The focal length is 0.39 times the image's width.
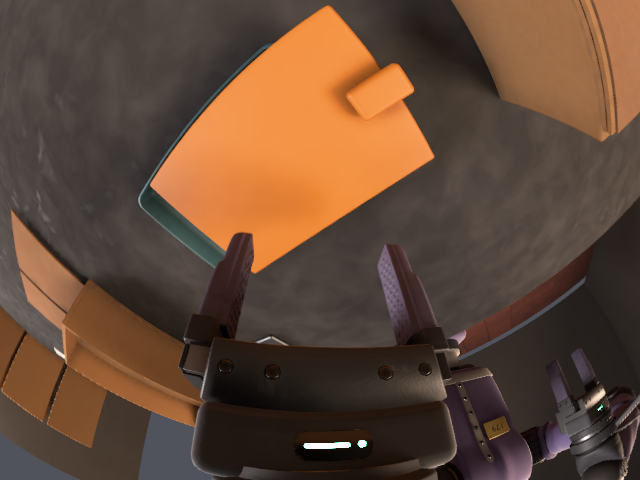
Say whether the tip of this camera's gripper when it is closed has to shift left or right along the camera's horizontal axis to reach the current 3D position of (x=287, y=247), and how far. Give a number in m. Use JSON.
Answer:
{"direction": "left", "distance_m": 0.024}

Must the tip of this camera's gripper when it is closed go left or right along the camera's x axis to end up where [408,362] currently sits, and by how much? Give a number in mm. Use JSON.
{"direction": "right", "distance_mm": 27}

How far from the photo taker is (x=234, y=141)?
0.451 ft

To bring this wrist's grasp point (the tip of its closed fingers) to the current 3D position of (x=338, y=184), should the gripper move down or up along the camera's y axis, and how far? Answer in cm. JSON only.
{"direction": "up", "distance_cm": 4.2}

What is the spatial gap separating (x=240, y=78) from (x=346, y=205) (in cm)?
10.7

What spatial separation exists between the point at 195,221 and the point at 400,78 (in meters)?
0.169

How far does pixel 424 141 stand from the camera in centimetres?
13.8

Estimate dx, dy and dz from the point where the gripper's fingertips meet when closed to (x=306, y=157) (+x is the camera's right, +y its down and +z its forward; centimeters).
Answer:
(-0.8, -5.6, 1.6)

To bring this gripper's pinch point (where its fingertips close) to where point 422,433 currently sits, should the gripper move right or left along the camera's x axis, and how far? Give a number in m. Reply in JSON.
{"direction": "right", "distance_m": 0.027}

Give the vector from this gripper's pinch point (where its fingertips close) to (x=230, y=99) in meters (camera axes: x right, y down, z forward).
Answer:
(-0.051, -0.087, -0.009)

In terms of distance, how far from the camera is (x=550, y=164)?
182 millimetres

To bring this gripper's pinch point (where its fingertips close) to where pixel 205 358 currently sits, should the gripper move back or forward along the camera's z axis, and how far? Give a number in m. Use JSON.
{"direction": "back", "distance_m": 0.065}

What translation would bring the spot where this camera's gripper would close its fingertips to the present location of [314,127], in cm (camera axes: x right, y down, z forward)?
(-0.2, -7.1, 0.4)

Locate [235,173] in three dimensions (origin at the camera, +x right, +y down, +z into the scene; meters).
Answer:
(-0.055, -0.043, 0.151)

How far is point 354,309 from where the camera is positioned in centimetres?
31.6

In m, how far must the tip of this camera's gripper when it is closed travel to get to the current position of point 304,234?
0.054

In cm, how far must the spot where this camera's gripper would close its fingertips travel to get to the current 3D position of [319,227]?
5.1

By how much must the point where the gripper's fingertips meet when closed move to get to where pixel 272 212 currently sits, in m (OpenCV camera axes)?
(-0.032, -0.025, 0.040)

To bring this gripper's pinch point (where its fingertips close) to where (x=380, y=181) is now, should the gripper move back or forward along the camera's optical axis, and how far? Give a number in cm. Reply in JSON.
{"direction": "forward", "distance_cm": 2.6}

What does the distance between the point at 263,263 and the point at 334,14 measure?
18.4 cm
